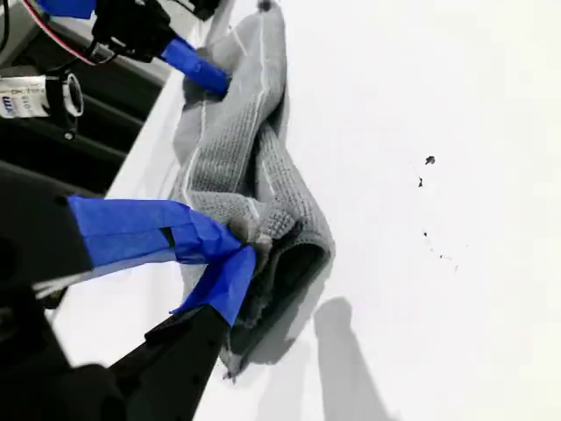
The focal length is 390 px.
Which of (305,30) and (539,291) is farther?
(305,30)

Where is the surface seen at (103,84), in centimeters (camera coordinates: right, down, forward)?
(-72.5, -50.5, 160.6)

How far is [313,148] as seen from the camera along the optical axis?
0.680ft

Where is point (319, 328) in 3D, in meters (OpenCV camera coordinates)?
(0.014, 0.047, 0.157)

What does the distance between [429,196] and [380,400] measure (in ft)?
0.22

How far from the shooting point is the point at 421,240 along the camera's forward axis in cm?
13.2

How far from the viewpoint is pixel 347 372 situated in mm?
137

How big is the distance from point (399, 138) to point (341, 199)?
0.04 m

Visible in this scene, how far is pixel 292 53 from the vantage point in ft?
0.89

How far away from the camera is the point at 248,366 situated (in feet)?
0.61

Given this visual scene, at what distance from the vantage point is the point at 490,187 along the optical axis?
0.12 metres

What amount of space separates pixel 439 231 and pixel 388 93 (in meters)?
0.07

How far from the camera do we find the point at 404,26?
0.578 feet

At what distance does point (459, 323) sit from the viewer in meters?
0.11

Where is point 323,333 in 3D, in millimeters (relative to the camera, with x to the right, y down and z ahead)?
(15, 48, 154)

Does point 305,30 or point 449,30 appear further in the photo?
point 305,30

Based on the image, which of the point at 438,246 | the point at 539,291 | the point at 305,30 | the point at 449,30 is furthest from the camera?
the point at 305,30

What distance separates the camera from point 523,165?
0.369 feet

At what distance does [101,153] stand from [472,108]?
166.7 cm

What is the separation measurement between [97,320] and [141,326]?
0.541 ft

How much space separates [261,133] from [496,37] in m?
0.13

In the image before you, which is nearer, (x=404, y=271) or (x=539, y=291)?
(x=539, y=291)

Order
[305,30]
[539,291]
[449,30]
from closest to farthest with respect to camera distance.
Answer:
[539,291], [449,30], [305,30]
